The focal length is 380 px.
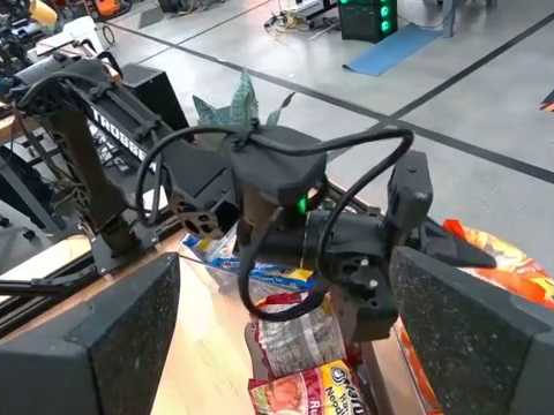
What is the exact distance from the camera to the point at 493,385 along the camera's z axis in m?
0.071

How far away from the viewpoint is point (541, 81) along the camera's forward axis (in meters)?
2.328

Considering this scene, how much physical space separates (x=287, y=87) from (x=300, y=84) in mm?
106

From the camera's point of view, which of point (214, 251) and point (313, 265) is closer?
point (313, 265)

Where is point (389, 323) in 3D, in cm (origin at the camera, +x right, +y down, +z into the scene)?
(8.2, 8.5, 28.3)

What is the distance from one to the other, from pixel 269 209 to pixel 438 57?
3.082m

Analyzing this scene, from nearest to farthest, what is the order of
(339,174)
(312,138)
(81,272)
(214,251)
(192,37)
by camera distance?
(312,138)
(214,251)
(81,272)
(339,174)
(192,37)

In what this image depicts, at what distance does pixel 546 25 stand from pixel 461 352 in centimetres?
361.5

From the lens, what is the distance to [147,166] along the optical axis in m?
0.335

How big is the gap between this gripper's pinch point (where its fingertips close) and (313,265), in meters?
0.212

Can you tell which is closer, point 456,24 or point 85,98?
point 85,98

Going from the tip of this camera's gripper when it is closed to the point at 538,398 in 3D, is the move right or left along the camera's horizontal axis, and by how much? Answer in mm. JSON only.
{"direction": "right", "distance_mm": 38}

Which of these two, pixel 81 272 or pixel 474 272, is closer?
pixel 474 272

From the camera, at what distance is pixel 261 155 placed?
27.5 centimetres

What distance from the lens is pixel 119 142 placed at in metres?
0.369

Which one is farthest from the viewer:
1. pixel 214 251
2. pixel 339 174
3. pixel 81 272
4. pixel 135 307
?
pixel 339 174

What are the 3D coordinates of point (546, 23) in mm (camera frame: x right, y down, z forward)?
(1967, -1348, 2867)

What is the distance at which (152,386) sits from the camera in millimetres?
84

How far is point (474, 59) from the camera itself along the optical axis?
2.732 meters

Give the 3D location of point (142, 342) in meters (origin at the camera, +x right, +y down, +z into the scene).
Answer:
(-0.028, 0.028, 0.076)

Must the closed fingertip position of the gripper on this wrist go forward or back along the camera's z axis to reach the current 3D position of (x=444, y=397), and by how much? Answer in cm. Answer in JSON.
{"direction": "back", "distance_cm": 2.5}

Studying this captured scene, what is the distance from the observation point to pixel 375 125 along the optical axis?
7.870 feet

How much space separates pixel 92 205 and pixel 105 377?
1.962 feet

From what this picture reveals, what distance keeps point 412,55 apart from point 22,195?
2.868m

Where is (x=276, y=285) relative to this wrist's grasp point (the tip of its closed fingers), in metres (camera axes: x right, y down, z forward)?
(-0.004, 0.084, 0.387)

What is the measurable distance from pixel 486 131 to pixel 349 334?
7.069 feet

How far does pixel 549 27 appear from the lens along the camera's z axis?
2.807 meters
